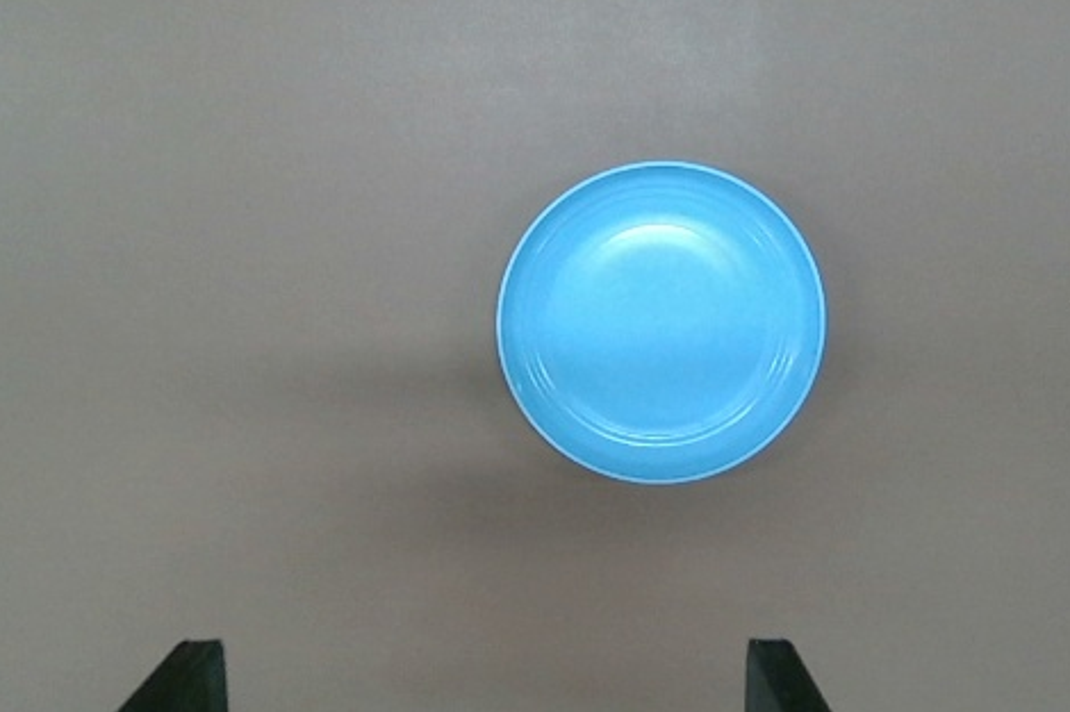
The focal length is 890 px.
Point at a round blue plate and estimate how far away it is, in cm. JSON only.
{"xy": [661, 305], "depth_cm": 54.9}
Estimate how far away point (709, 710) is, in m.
0.599
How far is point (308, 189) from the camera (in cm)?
55.3
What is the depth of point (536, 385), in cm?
55.1
